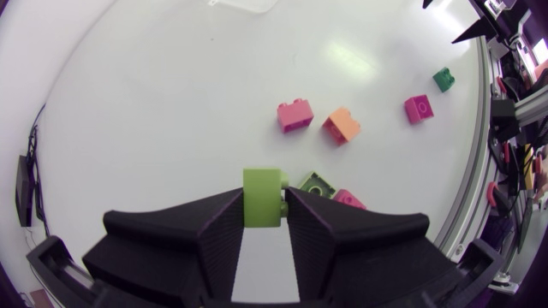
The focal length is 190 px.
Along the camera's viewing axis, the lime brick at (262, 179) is 98 mm out.
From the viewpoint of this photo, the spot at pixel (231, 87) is 227 mm away.
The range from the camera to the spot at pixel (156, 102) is 231 mm.
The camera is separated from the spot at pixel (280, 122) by 193 mm.
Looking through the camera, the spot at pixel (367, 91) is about 214 mm away.
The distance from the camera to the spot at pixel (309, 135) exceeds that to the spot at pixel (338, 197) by 28 mm.
